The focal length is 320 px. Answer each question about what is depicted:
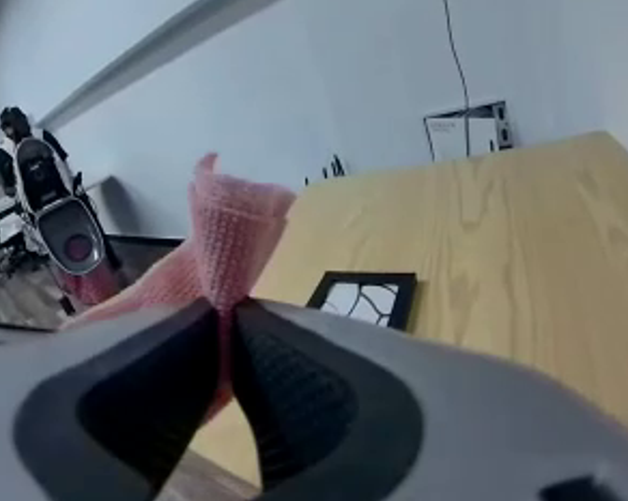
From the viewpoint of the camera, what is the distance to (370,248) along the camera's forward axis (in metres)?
0.473

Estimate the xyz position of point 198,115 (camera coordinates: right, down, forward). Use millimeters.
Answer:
(-624, -734, 1603)

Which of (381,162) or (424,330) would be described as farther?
(381,162)

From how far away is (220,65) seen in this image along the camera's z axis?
137.1 centimetres

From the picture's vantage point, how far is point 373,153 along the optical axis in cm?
128.7

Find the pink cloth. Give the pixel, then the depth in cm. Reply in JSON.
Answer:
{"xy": [222, 213], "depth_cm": 10.2}

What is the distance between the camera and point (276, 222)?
113 millimetres

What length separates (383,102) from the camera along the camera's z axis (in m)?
1.135

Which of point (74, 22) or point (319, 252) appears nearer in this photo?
point (319, 252)

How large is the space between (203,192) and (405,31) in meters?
1.154

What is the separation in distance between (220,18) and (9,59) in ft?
9.772

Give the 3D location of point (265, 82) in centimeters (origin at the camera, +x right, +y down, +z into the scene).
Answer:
(-19.7, -75.5, 133.4)

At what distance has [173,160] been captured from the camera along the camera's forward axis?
6.231ft

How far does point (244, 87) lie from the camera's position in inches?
54.85

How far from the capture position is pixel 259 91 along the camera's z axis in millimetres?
1376

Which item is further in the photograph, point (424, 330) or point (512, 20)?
point (512, 20)

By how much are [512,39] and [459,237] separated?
844 millimetres

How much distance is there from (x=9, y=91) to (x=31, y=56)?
1.106m
